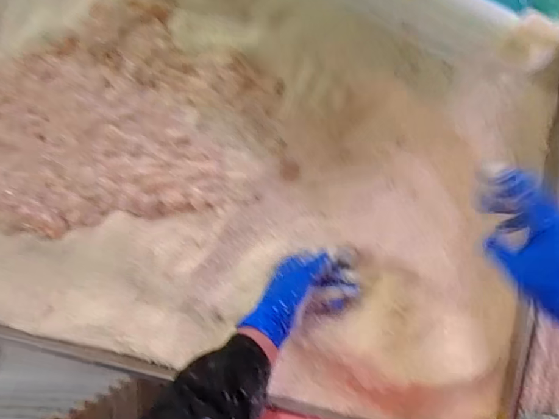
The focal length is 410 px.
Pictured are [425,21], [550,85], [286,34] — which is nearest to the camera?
[425,21]

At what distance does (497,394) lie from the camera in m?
0.480

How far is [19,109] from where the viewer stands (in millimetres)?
605

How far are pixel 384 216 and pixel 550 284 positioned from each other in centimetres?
21.9

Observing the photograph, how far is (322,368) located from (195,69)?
0.423m

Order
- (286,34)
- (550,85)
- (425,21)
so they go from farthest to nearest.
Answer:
(286,34) → (550,85) → (425,21)

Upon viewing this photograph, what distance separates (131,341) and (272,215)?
0.255 meters

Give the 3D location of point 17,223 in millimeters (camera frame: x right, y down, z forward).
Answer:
(-374, 21, 581)

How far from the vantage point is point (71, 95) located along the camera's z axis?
584mm

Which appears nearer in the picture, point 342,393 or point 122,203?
point 342,393

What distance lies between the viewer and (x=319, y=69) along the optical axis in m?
0.547

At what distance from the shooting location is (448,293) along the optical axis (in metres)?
0.511

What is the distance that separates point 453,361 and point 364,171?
0.848 ft

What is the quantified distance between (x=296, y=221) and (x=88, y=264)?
11.65 inches

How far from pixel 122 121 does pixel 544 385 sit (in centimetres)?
63.7

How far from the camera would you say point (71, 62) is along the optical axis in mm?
587

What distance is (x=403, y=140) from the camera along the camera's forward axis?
21.56 inches

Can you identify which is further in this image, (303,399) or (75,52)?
(75,52)

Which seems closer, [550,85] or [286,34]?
[550,85]

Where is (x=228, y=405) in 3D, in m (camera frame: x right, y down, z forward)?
(-0.048, 0.186, 0.377)

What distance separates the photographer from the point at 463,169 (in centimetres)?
52.8

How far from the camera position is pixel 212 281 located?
54.8cm

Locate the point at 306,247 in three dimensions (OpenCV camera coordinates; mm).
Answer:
(35, 50, 536)
